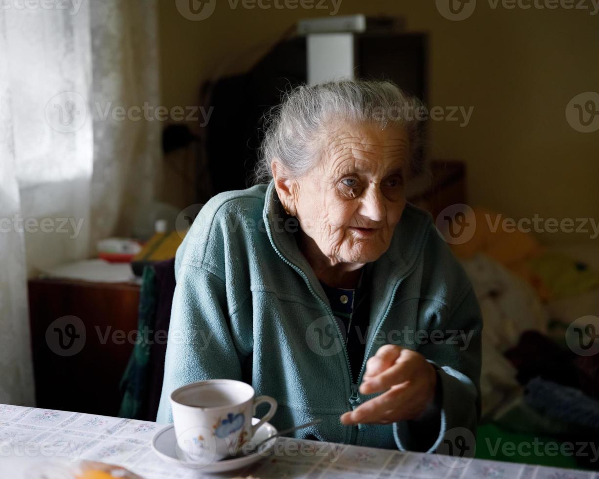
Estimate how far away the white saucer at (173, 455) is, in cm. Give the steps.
Edge pixels: (151, 445), (275, 441)
Actual size parallel to the image plane ~ 15.0 cm
Size in the image = sqrt((275 - 151)**2 + (445 - 441)**2) = 124 px
Focal length ~ 670 px
Distance = focal length * actual size / size in the image = 670 * 15.0 / 124 = 81.0 cm
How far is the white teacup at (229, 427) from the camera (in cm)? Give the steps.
Edge pixels: (171, 407), (277, 407)
Actual size parallel to the image plane ~ 12.2 cm
Size in the image = 277 - 171 = 106 px
Distance = focal length * actual size / size in the image = 670 * 12.2 / 106 = 77.1 cm
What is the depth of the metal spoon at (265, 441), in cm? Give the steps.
Edge pixels: (226, 459), (318, 420)
Actual size parallel to the image plane ~ 12.2 cm
Size in the image = sqrt((318 - 226)**2 + (459 - 420)**2) = 100 px
Distance = focal length * actual size / size in the image = 670 * 12.2 / 100 = 81.7 cm
